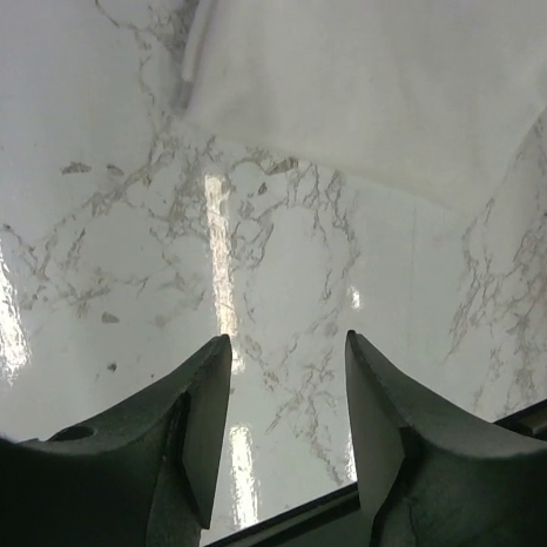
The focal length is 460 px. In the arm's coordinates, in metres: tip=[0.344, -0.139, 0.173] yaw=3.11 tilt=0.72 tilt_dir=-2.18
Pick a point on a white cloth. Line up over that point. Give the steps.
White cloth: at (416, 96)
Spot straight below the gripper: (176, 244)
Gap right in the picture ≈ 0.180 m
Gap up in the picture ≈ 0.093 m
Picture right, in the arm's axes = (cos(yaw), sin(yaw)) = (cos(3.11), sin(3.11)) = (-1.000, 0.032)
Picture up, in the arm's axes = (-sin(yaw), cos(yaw)) = (-0.032, -1.000)
Move = gap right * picture right + gap up * picture up = 0.180 * (-1.000, 0.032) + 0.093 * (-0.032, -1.000) = (-0.183, -0.087) m
New position = tip + move = (0.344, -0.139) + (-0.183, -0.087) = (0.161, -0.226) m
Distance to move = sqrt((-0.183)^2 + (-0.087)^2) = 0.203 m
Lined up already (within 0.02 m)? 0.203 >= 0.02, so no
